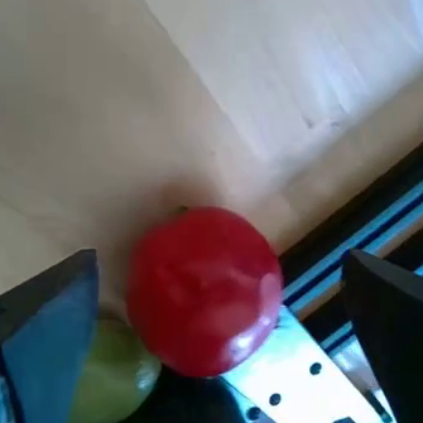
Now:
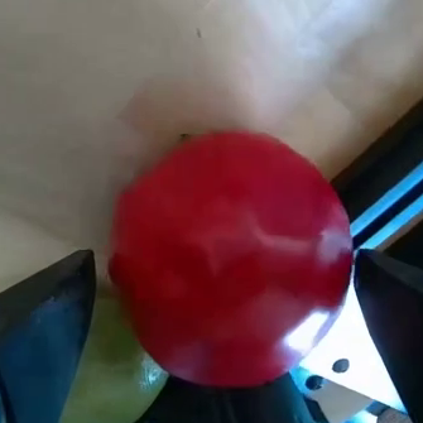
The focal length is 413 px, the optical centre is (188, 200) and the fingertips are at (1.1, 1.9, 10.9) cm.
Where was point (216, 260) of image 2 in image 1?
[201, 282]
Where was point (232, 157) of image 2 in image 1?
[216, 221]
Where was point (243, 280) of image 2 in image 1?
[217, 295]
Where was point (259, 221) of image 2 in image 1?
[230, 262]
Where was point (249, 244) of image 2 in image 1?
[222, 274]
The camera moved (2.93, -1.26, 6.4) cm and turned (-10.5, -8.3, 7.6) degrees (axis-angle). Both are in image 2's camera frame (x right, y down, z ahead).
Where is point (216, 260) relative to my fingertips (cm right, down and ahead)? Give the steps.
Same point in image 1: (201, 282)
Lens distortion: small
Corrected for the turn = (201, 282) rotated by (10.5, 8.3, -7.6) degrees = (267, 200)
Parallax in y = 200 - 260 = -60 px
Pixels from centre = 200 - 200 = 0 px
Depth = (focal length * move down - pixels from centre * move ahead) / parallax = (413 * (-1.26) - 0 * 6.4) / (-60) = (-520.38 - 0) / (-60) = -520.38 / (-60) = 8.7 cm
Right of the camera = (x - centre x) * depth / focal length = (216 - 188) * 8.7 / 413 = 0.6 cm
Down from the camera = (y - centre y) * depth / focal length = (260 - 200) * 8.7 / 413 = 1.3 cm
Offset = (right, down, depth) - fingertips = (0.6, 1.3, 8.7) - (1.1, 1.9, 10.9) = (-0.5, -0.6, -2.2) cm
If I closed now, would that point be between the fingertips? maybe
